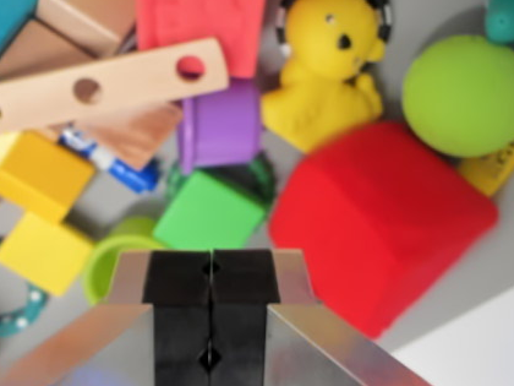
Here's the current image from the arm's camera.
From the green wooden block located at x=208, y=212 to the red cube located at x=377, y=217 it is 96 millimeters.
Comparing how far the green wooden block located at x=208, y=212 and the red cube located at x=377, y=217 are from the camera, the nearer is the red cube.
